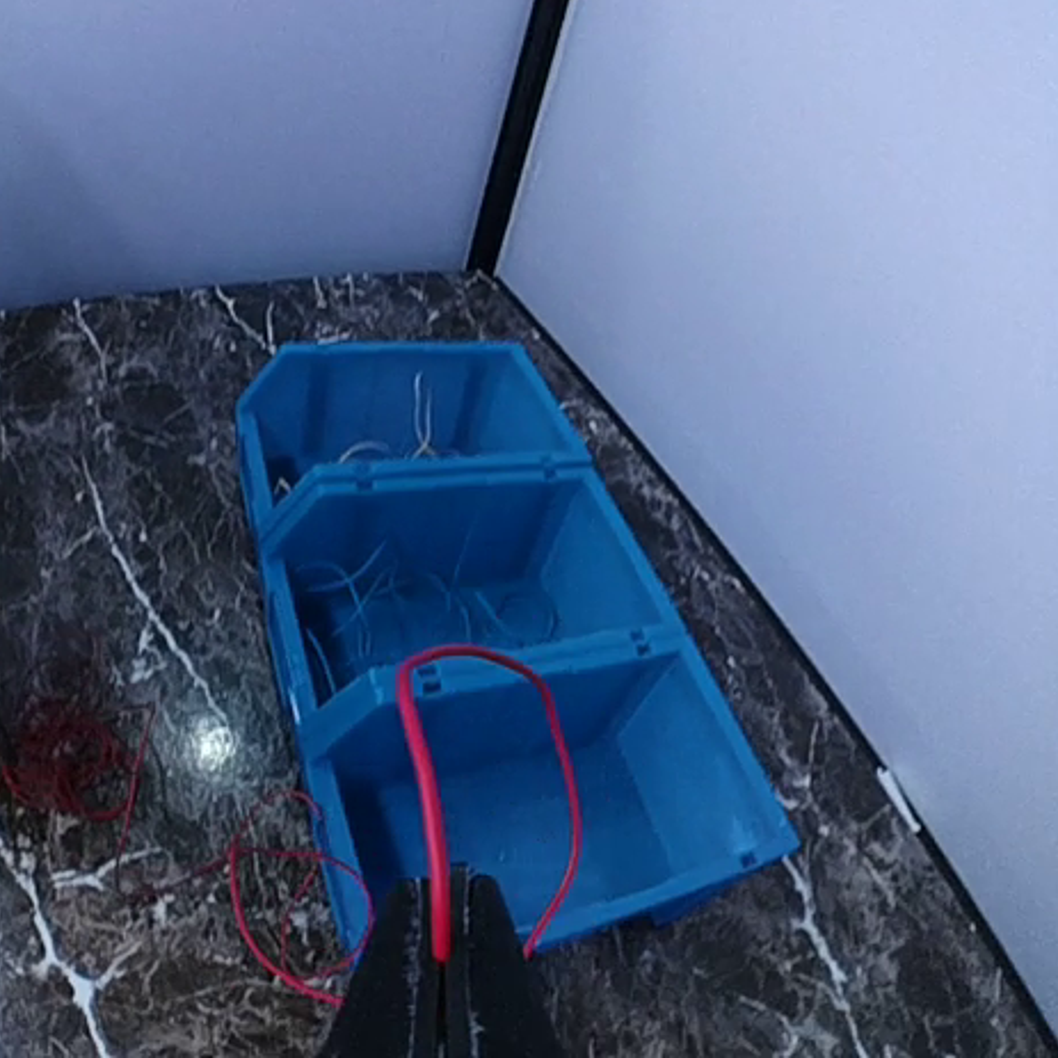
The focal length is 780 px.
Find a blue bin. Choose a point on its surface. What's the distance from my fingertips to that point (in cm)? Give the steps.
Where the fingertips would meet: pixel (440, 908), depth ≈ 9.4 cm
Blue bin: pixel (355, 407), depth ≈ 64.4 cm
Ahead = object depth - fingertip depth = 64.4 - 9.4 = 55.0 cm
Right of the fingertips ≈ -6.9 cm
Down from the fingertips ≈ -13.8 cm
Distance = sqrt(ahead^2 + right^2 + down^2) = sqrt(55.0^2 + (-6.9)^2 + (-13.8)^2) = 57.1 cm
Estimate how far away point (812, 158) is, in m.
0.560
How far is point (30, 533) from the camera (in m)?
0.552
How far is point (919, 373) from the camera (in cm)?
51.5
